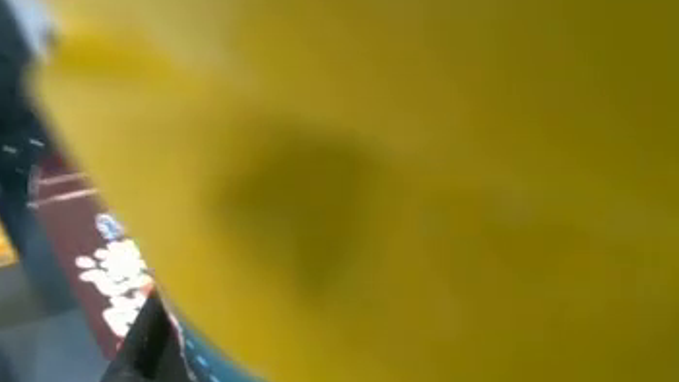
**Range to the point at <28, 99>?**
Around 48.9 centimetres

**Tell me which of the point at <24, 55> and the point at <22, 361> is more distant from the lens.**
The point at <24, 55>

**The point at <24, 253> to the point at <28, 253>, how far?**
Around 0.3 centimetres

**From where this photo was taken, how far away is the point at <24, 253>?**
Around 46.3 centimetres

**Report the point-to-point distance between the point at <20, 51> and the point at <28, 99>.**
Around 3.8 centimetres

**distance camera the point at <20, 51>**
Around 47.0 centimetres

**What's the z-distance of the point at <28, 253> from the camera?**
Around 46.3 centimetres

